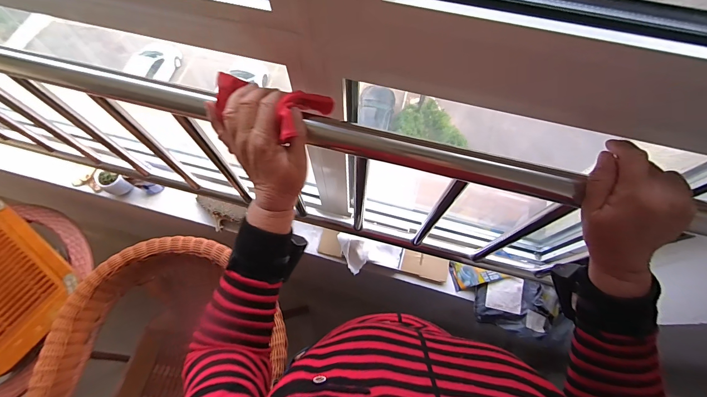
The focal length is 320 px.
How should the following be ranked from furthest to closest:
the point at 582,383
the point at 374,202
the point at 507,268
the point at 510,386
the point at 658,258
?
the point at 374,202 → the point at 507,268 → the point at 658,258 → the point at 582,383 → the point at 510,386

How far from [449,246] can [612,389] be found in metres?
0.371

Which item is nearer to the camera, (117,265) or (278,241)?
(278,241)

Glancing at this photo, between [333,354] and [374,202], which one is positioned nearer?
[333,354]

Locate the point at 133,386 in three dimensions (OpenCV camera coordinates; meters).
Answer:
(-0.718, 0.615, 1.040)

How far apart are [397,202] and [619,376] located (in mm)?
569

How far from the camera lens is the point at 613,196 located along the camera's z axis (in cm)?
31.2

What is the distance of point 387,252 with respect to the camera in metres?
0.810

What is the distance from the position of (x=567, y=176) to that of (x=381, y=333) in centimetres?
27.0

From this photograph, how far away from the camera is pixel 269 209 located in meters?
0.380

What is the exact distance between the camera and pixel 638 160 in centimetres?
30.2

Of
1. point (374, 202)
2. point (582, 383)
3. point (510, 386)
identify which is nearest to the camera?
point (510, 386)

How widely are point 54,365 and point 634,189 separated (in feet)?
3.886

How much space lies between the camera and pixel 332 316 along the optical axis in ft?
5.049

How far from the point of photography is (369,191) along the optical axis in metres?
0.880

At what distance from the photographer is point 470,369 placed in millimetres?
323

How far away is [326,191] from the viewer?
80.5 cm

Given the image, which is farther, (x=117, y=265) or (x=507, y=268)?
(x=117, y=265)

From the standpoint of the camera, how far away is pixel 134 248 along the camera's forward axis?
0.838 meters

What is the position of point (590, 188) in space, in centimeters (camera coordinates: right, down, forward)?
(24.3, -1.0, 32.7)

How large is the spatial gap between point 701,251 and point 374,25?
556 millimetres

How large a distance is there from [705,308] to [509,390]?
42.7 cm

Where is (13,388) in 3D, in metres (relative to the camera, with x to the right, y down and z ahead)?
(-0.918, 0.514, 0.860)
